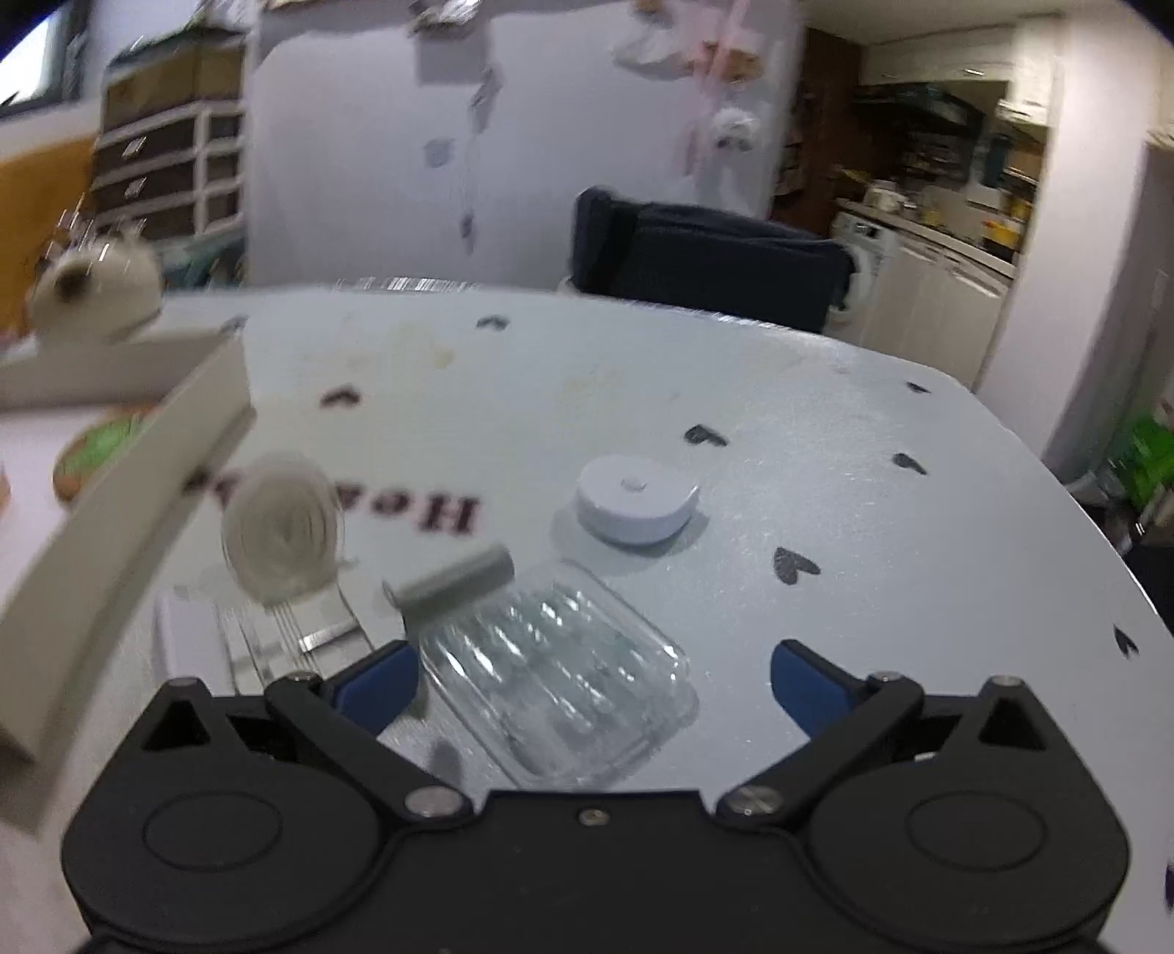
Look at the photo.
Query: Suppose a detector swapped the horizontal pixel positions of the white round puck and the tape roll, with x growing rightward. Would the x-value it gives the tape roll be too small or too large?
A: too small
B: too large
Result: B
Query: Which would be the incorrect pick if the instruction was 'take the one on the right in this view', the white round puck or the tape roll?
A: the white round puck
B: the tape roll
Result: B
